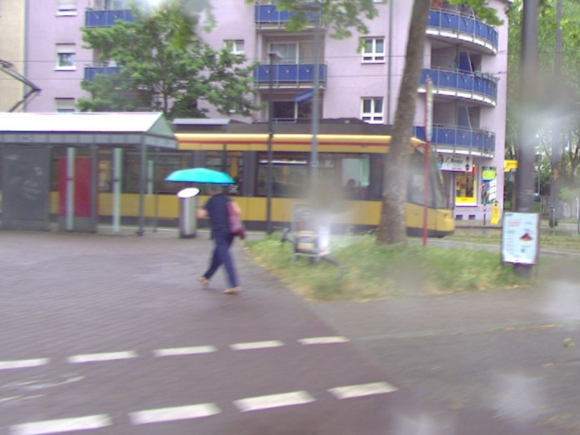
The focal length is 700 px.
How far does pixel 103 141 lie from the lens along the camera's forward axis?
18.8 meters

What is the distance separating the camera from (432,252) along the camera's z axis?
1324 cm

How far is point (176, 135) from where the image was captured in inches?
828

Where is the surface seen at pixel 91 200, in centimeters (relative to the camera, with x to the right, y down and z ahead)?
(-507, -44, 1916)

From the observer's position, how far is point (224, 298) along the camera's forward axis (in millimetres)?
9414

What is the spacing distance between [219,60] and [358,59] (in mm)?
6349

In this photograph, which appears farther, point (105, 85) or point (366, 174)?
point (105, 85)

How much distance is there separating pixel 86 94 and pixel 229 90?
10543 millimetres

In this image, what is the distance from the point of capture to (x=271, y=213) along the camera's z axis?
2003 cm

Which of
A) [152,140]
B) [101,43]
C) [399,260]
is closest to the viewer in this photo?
[399,260]

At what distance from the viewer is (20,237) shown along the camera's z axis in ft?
58.2

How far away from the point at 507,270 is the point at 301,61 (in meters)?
24.7

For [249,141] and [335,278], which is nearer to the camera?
[335,278]

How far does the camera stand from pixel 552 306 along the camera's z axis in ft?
29.5

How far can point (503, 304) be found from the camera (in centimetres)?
915

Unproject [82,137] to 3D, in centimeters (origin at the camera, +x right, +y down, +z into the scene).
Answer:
(-526, -199, 1900)

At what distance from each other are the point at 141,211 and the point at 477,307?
46.9 feet

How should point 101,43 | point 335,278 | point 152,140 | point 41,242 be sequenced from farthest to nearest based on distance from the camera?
point 101,43
point 152,140
point 41,242
point 335,278

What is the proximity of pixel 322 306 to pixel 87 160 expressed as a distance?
1168cm

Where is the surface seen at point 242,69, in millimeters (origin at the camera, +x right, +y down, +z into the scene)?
(-2002, -6347, 31508)

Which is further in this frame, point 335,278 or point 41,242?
point 41,242

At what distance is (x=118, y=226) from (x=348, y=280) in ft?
32.4

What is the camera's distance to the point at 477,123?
119ft
